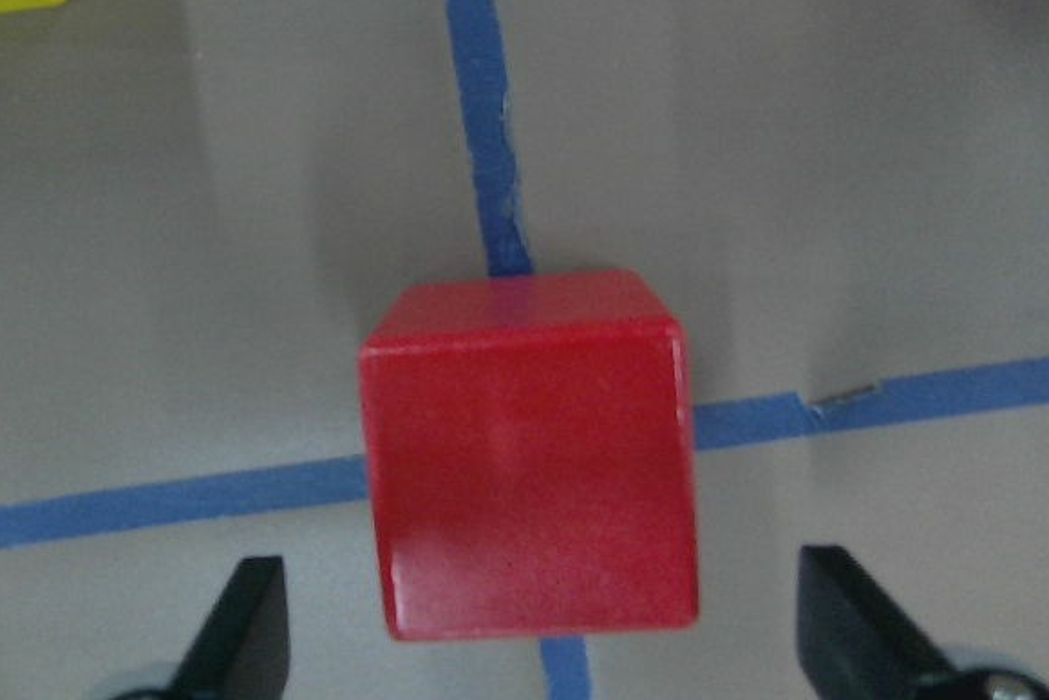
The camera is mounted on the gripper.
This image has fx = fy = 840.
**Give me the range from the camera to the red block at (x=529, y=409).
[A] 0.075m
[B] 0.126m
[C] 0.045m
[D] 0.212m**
[B]

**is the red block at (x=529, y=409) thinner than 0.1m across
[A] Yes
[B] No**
[A]

